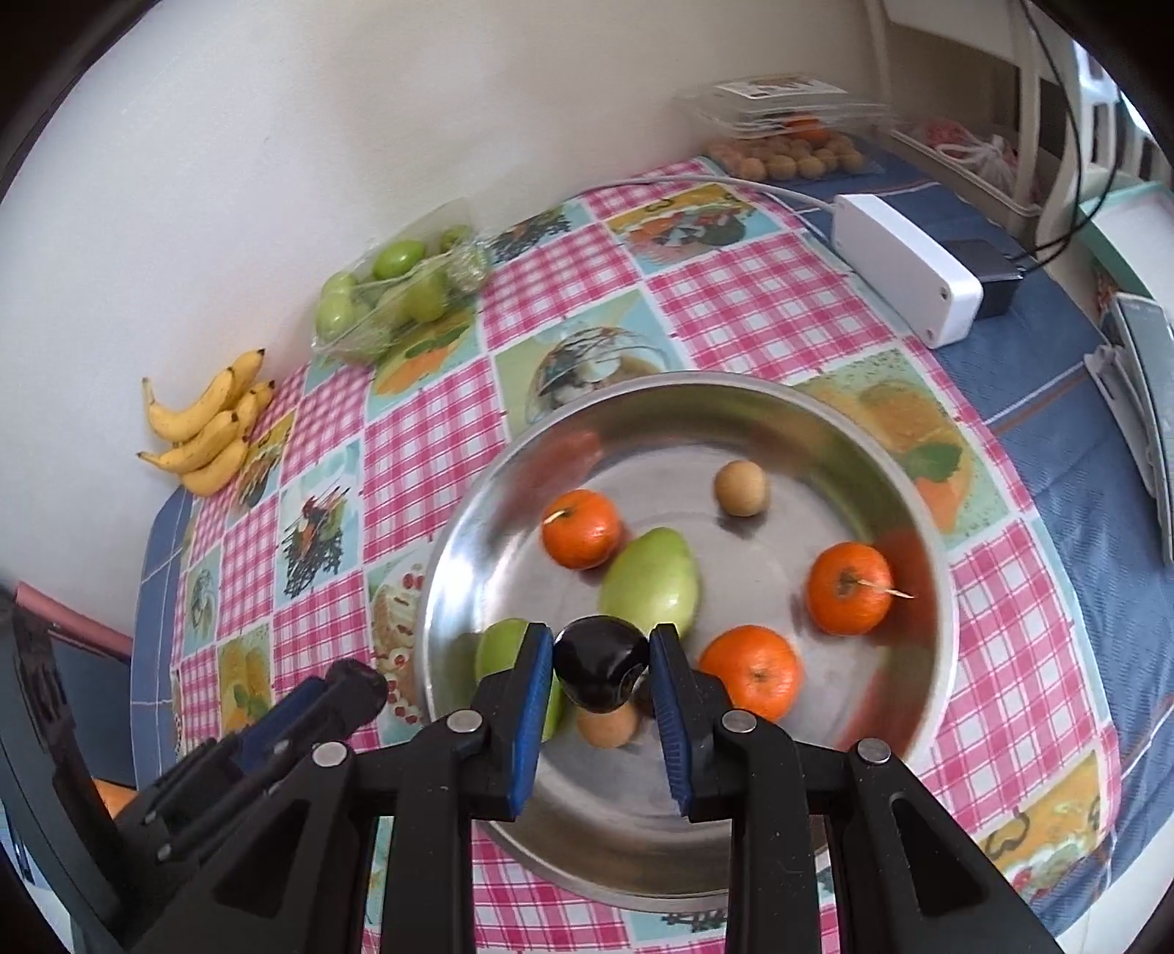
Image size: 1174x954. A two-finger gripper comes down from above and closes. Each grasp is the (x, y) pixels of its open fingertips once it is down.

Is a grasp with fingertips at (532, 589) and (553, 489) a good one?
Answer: No

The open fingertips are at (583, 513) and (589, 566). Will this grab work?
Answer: No

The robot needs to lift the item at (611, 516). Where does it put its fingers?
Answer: [[546, 582], [631, 494]]

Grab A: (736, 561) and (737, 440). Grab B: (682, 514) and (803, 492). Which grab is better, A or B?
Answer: B

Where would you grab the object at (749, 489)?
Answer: [[694, 502], [788, 491]]

